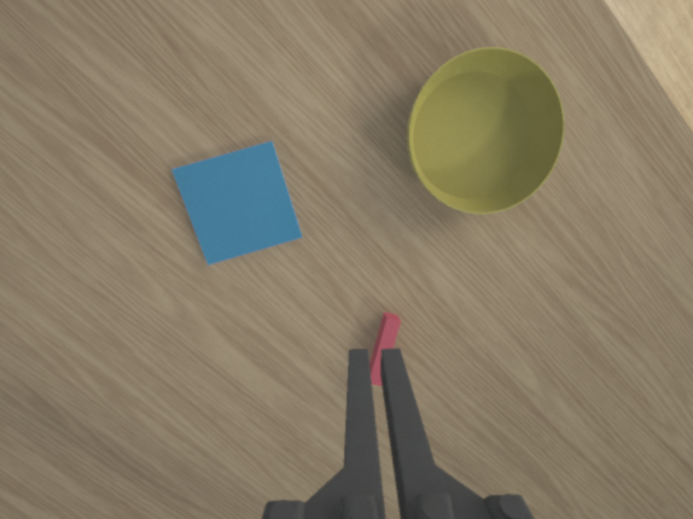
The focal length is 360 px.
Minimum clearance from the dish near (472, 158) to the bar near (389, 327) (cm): 11
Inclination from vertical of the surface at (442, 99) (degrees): 90
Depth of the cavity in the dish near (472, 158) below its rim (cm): 3
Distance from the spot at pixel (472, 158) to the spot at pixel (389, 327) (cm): 16
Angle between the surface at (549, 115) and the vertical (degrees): 15
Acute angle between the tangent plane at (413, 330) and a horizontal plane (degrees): 0
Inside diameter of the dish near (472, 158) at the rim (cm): 12
